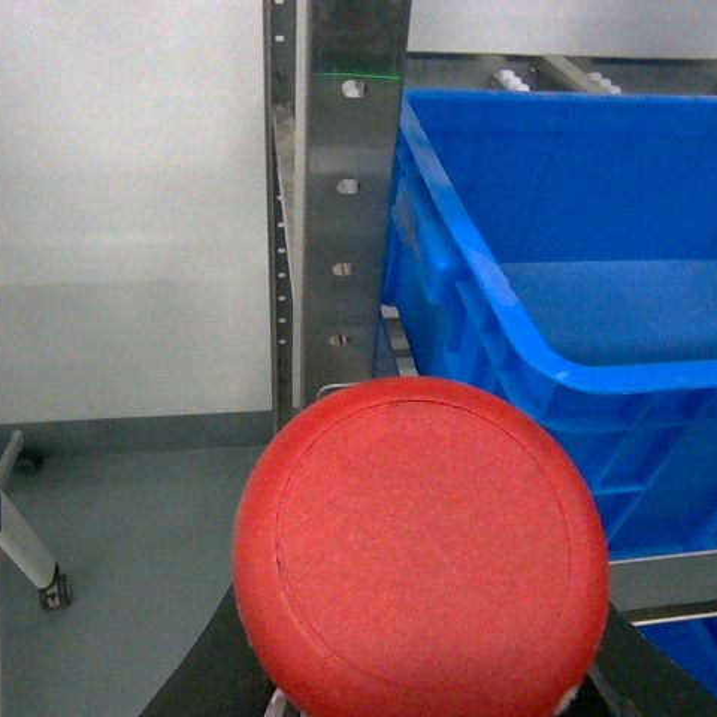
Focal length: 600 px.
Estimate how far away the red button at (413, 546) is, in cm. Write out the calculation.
Physical span ≈ 3.7 cm
Endpoints: (233, 546), (605, 546)
Span in the image = 605 − 233 = 372 px
Depth = focal length × physical span / span in the image = 600 × 3.7 / 372 = 6.0 cm
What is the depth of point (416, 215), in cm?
34.7
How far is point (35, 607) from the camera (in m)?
1.103
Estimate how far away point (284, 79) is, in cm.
82.9
